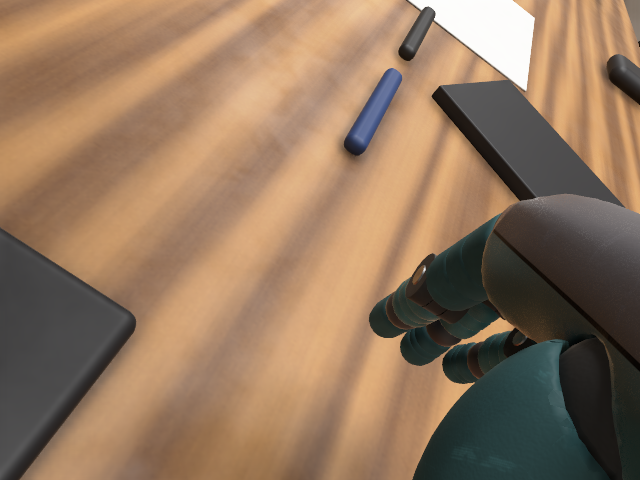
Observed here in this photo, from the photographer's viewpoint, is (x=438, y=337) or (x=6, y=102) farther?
(x=6, y=102)

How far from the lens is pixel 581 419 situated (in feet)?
0.240

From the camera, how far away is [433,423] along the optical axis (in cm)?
27.7

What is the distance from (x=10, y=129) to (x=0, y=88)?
0.026 metres

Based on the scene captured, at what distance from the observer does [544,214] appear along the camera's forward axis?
109 millimetres

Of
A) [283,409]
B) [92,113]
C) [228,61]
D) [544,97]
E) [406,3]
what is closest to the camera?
[283,409]

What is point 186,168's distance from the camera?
294 mm

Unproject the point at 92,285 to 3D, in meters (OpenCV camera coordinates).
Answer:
(-0.093, 0.019, 0.228)

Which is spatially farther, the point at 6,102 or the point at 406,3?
the point at 406,3

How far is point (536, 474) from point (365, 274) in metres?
0.243

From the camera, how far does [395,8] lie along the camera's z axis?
57.9cm

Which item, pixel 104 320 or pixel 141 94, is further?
pixel 141 94

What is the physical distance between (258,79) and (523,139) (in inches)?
10.39

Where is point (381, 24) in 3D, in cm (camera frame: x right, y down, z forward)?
(5.9, -20.7, 53.6)

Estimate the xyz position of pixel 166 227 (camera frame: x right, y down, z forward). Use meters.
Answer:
(-0.073, -0.006, 0.265)

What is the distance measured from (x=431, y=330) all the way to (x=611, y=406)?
0.124m

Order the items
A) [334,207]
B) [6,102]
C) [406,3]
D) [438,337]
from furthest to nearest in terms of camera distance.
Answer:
[406,3]
[334,207]
[6,102]
[438,337]

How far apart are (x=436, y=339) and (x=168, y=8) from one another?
0.295m

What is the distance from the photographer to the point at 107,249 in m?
0.242

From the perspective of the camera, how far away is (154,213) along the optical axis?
26.6 centimetres

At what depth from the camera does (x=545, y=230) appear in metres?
0.104

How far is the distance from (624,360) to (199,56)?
0.338 m

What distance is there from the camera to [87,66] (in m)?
0.301
